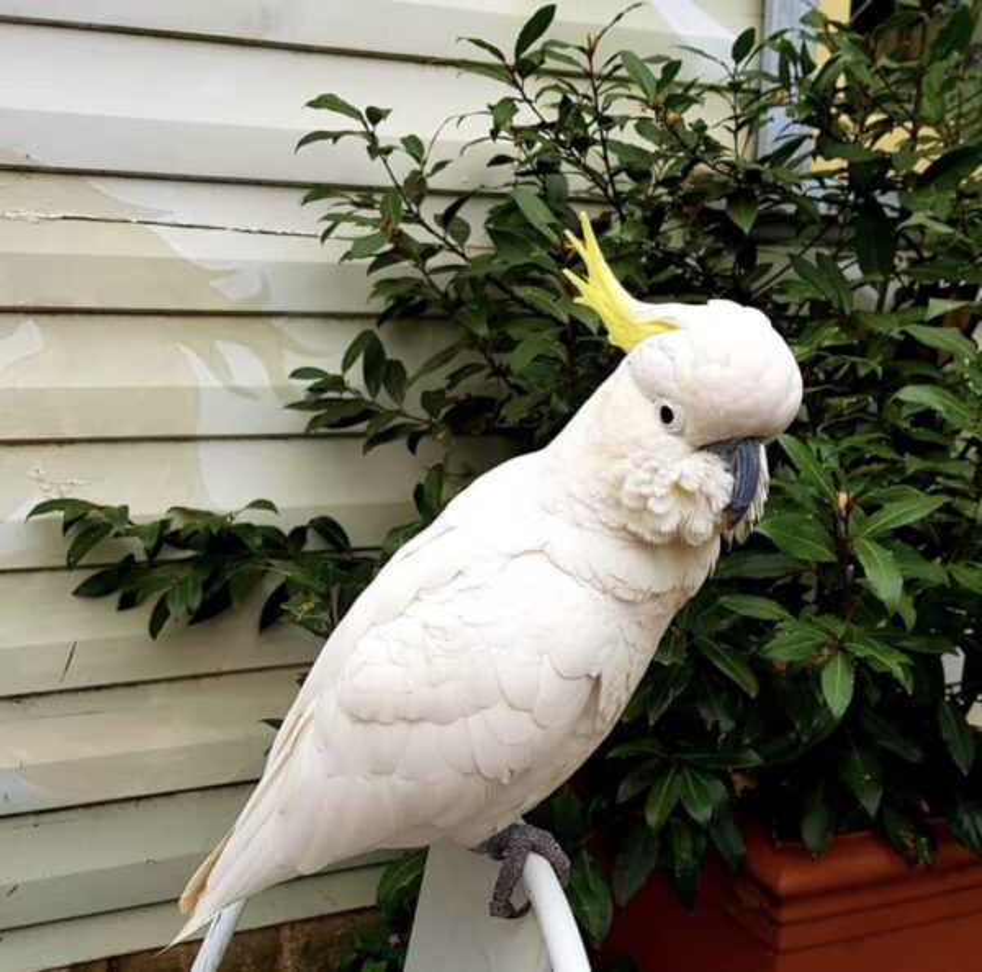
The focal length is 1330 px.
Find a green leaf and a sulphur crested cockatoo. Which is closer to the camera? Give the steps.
Green leaf: at (590, 897), depth ≈ 82.8 cm
Sulphur crested cockatoo: at (519, 612), depth ≈ 65.6 cm
Compare the depths: 65.6 < 82.8
Answer: sulphur crested cockatoo
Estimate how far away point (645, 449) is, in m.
0.632
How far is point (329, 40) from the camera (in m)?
0.998
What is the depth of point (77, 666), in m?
1.018
